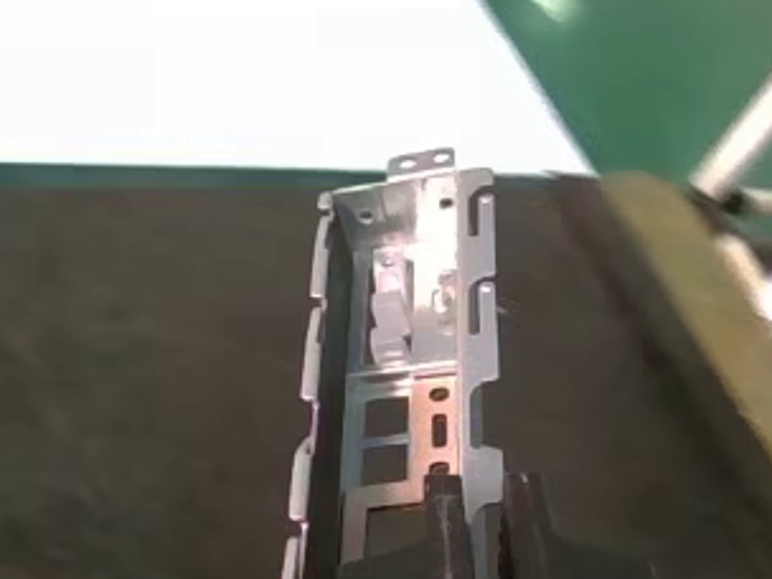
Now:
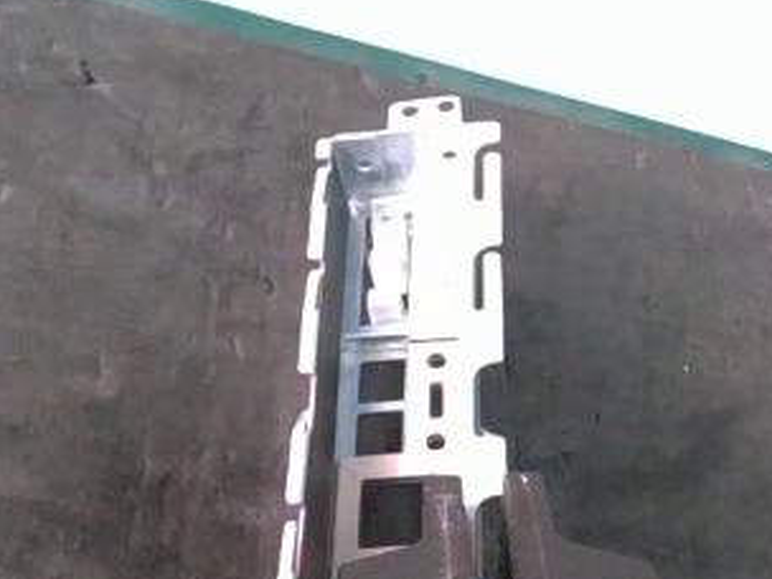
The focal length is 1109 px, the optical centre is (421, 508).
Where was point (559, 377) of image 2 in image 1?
[210, 403]
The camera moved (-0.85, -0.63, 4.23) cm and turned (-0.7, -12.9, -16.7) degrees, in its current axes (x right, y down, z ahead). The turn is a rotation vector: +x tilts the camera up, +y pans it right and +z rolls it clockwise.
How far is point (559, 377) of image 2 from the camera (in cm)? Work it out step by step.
Match in image 1: (210, 403)
Lens distortion: small
Corrected for the turn = (210, 403) rotated by (0.7, 12.9, 16.7) degrees = (499, 371)
Shift in x = 499 - 559 = -60 px
Pixels from centre = 499 - 421 = 78 px
Depth = (focal length * move right - pixels from centre * move ahead) / shift = (1109 * (-0.85) - 78 * 4.23) / (-60) = (-942.65 - 329.94) / (-60) = -1272.59 / (-60) = 21.2 cm
